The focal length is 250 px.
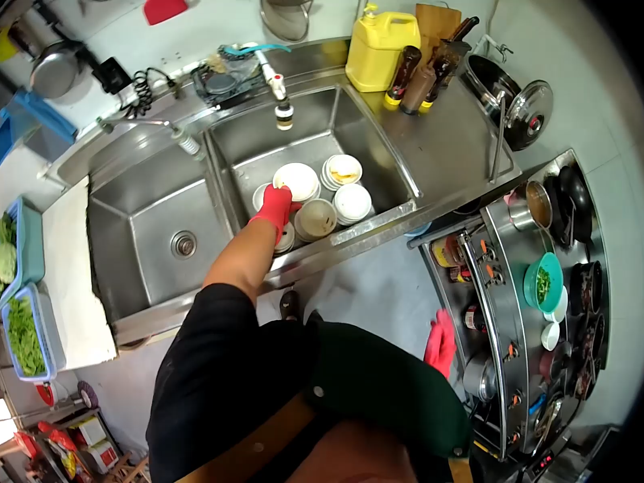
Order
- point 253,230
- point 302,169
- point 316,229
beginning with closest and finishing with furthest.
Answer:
point 253,230 < point 302,169 < point 316,229

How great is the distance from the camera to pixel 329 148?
948 millimetres

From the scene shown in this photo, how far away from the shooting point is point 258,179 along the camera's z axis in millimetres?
910

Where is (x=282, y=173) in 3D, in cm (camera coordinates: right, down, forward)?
(-10.4, -18.2, 64.1)

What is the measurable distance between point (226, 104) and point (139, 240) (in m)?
0.64

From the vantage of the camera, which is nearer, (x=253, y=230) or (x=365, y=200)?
(x=253, y=230)

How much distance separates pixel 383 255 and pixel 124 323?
131.7 cm

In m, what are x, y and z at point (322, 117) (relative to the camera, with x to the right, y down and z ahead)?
(0.013, -0.507, 0.926)

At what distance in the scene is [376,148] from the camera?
0.72 meters

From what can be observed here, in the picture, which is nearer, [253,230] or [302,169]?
[253,230]

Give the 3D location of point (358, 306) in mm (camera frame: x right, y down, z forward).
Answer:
(213, 371, 1384)

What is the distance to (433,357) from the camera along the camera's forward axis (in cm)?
43.0

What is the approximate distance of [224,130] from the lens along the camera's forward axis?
807 millimetres

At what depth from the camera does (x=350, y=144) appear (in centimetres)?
88.8

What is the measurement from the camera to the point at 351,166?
81.5 cm

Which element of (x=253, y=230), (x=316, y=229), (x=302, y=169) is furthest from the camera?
(x=316, y=229)

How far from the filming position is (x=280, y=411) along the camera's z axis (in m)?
0.18

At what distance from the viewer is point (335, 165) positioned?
81.4 cm

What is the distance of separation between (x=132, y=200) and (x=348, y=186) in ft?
2.94

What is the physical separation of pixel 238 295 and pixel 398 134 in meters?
0.69

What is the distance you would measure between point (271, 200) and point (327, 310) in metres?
0.94

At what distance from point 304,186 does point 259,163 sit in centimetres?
37.7

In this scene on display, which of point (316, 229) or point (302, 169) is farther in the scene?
point (316, 229)
